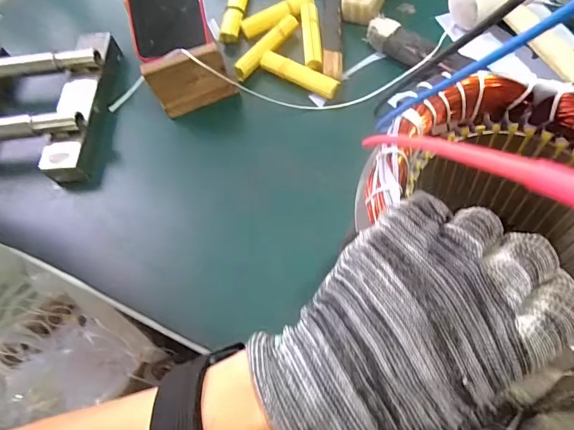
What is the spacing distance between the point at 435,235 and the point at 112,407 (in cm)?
17.0

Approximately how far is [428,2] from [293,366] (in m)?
0.486

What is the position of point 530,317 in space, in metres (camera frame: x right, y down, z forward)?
(0.085, 0.036, 0.139)

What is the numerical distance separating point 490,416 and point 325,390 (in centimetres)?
6.5

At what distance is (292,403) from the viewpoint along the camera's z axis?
171 millimetres

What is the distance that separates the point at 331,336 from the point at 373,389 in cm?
2.5

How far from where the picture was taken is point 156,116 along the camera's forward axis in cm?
54.1

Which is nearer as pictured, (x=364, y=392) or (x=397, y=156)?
(x=364, y=392)

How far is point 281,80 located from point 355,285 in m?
0.354

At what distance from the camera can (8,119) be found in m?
0.524

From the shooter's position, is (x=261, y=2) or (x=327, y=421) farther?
(x=261, y=2)

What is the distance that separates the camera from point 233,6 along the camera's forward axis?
0.526m

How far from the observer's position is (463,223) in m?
0.158

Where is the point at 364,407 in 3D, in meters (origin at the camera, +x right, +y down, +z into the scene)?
(0.031, 0.074, 0.162)

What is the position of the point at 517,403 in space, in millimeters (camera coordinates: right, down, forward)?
(88, 71, 153)

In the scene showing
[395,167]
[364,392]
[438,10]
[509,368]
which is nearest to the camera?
[509,368]

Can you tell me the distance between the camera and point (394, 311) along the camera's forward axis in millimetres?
157

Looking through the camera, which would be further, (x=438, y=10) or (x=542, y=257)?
(x=438, y=10)

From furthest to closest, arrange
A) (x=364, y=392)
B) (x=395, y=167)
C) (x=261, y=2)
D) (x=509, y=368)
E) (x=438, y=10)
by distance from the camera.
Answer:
(x=261, y=2), (x=438, y=10), (x=395, y=167), (x=364, y=392), (x=509, y=368)

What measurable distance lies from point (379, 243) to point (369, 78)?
337 millimetres

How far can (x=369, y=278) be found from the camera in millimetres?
166

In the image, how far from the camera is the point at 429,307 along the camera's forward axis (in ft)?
0.489

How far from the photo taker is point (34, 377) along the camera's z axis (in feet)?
2.386
